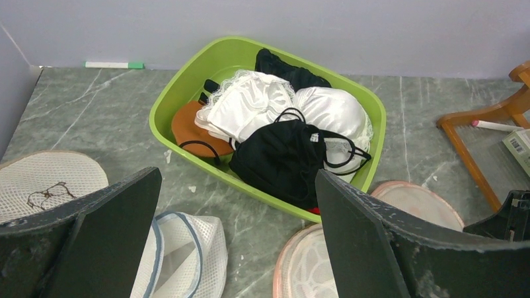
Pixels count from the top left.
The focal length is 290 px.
The side of the gripper that the black garment at pixel x=302, y=79 is on is the right.
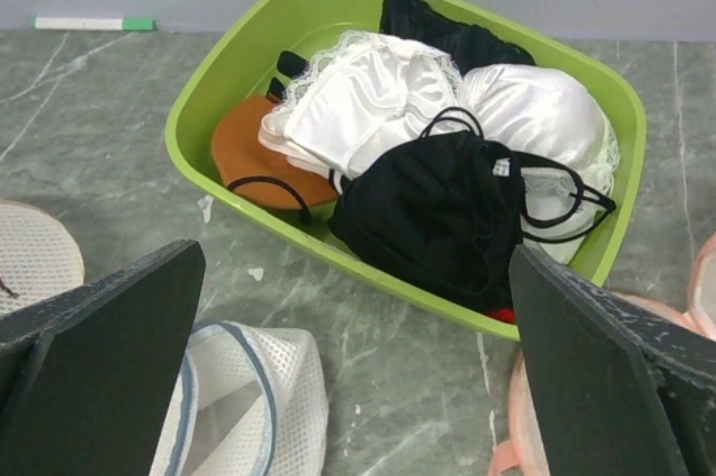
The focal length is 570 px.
The side of the gripper that the black garment at pixel x=412, y=21 is on is the right.
